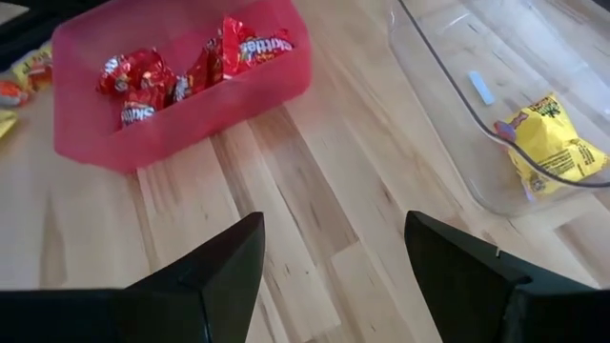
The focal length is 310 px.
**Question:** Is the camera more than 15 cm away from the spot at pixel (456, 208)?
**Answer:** yep

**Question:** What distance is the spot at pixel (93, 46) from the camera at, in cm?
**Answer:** around 37 cm

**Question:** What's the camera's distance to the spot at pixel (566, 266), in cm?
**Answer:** around 23 cm

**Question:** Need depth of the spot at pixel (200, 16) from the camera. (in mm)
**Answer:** around 393 mm

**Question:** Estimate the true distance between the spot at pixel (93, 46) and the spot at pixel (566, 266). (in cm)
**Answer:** around 53 cm

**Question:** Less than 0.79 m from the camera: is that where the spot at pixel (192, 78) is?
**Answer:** yep

